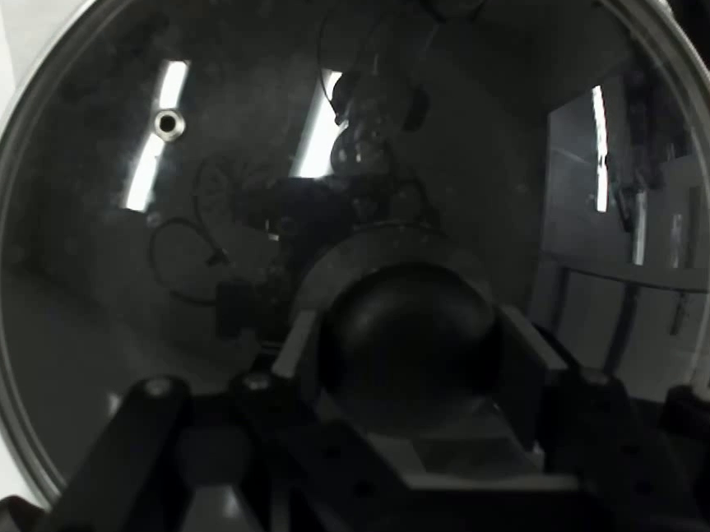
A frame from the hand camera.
Q: Judging from the image, how far is the spot at (324,456) from the spot at (452,256) in meters?
A: Straight line: 0.095 m.
Q: Now find how far the spot at (303,364) is from the spot at (318,285). (Unit: meters)
A: About 0.041 m.
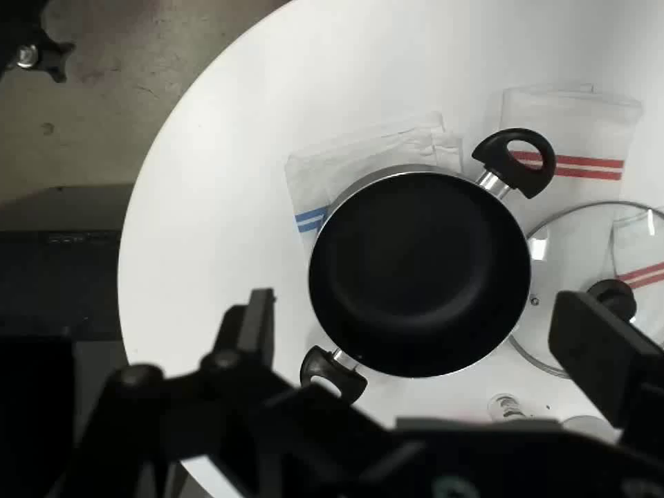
Q: Judging from the image, how far is the spot at (499,54) from the spot at (25,277) in meters?
A: Straight line: 1.003 m.
Q: Now find how far the spot at (614,194) is from the spot at (163,339). (Unit: meters)
A: About 0.644 m.
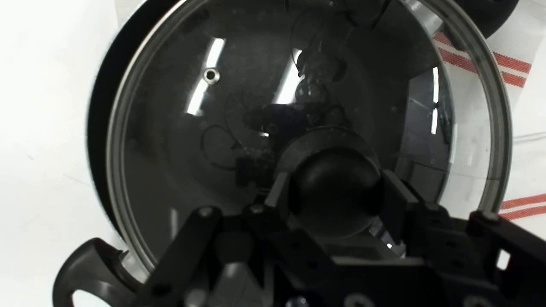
Q: Judging from the image, how far is the spot at (464,166) from the spot at (355,172) in meters?
A: Straight line: 0.256 m.
Q: Now find how far the spot at (27,159) is from the spot at (109,255). (Unit: meters)
A: About 0.169 m.
